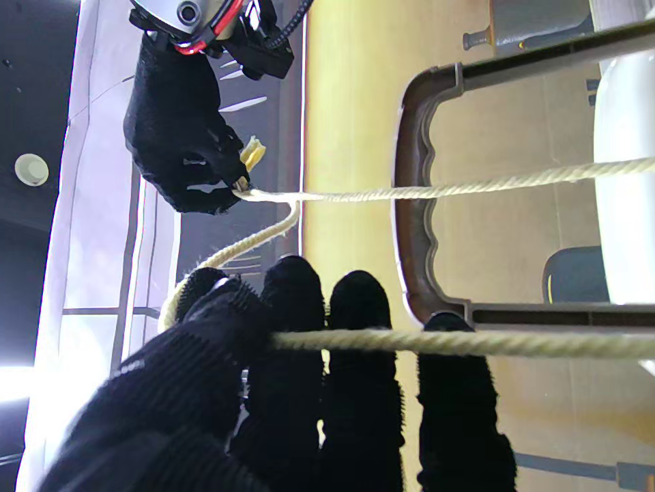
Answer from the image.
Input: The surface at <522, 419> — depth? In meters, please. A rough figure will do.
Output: About 0.35 meters.
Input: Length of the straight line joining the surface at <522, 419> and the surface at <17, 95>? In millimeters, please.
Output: About 2220 millimeters.
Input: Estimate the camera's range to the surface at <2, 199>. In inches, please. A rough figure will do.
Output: About 58 inches.
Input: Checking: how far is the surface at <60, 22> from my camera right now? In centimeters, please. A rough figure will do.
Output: About 175 centimeters.
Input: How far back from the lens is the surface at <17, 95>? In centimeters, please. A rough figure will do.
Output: About 159 centimeters.
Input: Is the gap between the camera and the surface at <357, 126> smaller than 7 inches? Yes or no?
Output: No.
